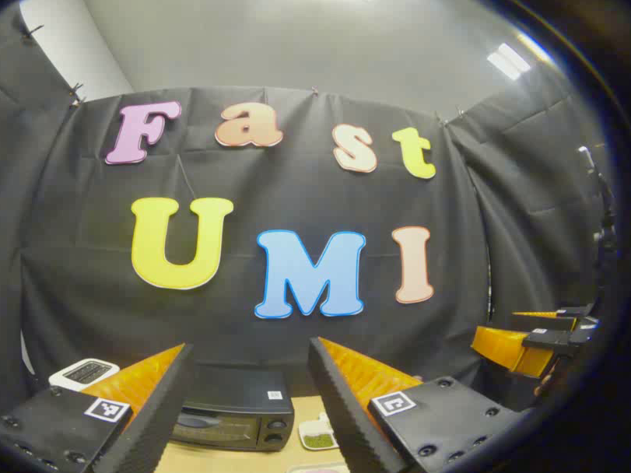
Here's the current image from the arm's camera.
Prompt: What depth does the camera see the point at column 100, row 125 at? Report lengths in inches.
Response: 25.9 in

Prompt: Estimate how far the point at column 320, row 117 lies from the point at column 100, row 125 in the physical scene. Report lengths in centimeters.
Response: 95.5 cm

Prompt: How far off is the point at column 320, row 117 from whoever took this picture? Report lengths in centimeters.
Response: 93.3 cm

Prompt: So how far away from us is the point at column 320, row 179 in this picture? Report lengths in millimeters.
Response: 869 mm

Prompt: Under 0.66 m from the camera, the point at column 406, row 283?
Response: nope

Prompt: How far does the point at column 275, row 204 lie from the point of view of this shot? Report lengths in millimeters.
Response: 810 mm

